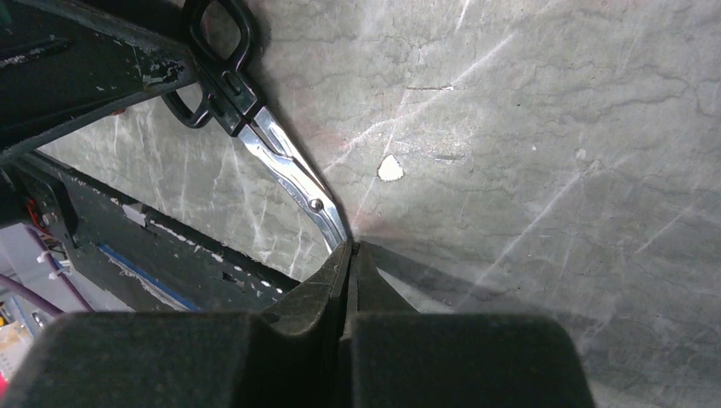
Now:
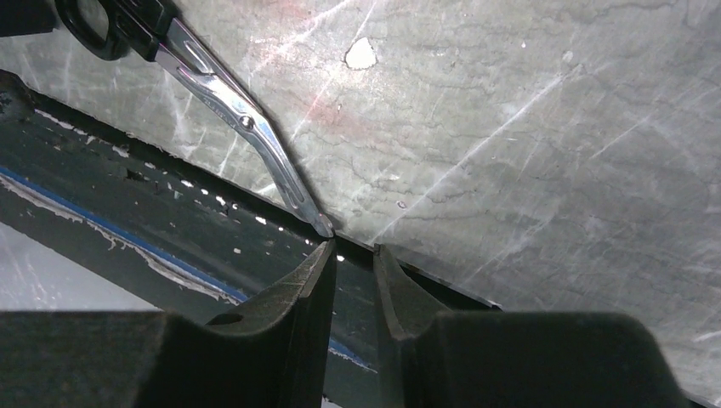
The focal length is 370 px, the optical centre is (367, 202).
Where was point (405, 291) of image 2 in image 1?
on the gripper
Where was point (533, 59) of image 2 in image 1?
[547, 160]
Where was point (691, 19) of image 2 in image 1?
[706, 107]
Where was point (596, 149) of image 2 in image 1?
[640, 242]
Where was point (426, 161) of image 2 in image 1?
[464, 260]
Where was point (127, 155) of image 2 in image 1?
[221, 260]
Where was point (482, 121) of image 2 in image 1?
[510, 220]
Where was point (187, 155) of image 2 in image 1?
[264, 259]
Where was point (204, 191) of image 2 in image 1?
[279, 290]
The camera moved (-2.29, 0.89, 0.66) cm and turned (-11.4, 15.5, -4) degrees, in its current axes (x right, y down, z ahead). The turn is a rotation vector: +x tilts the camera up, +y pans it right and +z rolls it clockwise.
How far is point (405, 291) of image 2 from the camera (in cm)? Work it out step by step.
Match in image 1: it moves with the camera, so can't triangulate
Depth by eye ≈ 9.1 cm
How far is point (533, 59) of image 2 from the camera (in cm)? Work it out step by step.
Match in image 1: (547, 160)
Lens distortion: small
Corrected for the turn = (547, 160) rotated by (11.4, -15.5, 4) degrees = (444, 99)
Disparity in x = 444 − 533 = -89 px
Pixels from centre = 444 − 367 = 77 px
Depth = (focal length × move right − pixels from centre × move ahead) ÷ disparity = (370 × (-2.29) − 77 × 0.66) ÷ (-89) = (-847.3 − 50.82) ÷ (-89) = -898.12 ÷ (-89) = 10.1 cm
